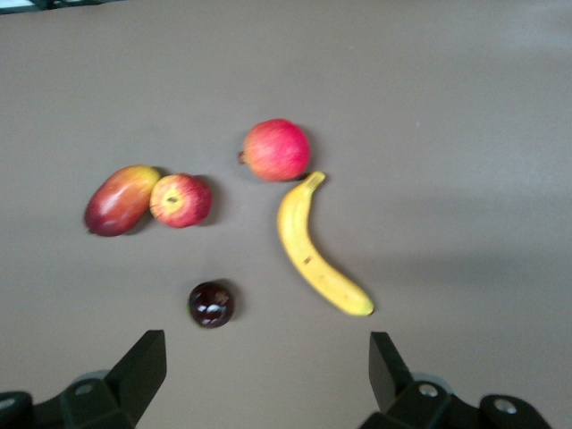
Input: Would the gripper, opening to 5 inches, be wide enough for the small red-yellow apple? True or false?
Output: true
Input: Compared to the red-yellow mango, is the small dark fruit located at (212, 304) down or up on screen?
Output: down
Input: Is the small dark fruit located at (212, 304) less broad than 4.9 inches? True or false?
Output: true
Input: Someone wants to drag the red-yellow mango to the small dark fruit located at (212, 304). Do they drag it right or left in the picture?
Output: right
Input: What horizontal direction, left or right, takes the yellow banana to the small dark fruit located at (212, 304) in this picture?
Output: left
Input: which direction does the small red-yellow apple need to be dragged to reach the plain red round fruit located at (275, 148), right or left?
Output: right
